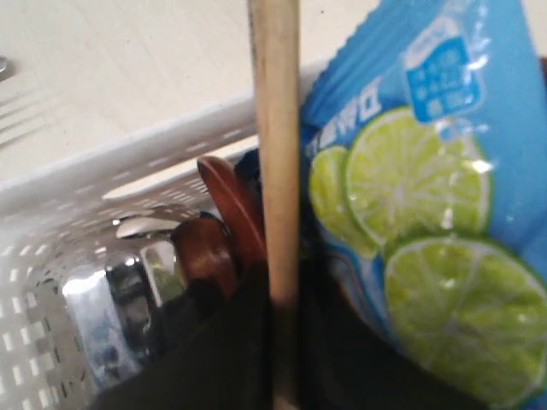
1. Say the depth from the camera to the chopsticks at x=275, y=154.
75 mm
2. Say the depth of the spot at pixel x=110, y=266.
114 mm
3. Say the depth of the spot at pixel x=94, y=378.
114 mm
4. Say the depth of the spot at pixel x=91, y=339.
112 mm
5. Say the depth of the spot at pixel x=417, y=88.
61 mm
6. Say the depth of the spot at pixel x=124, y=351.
112 mm
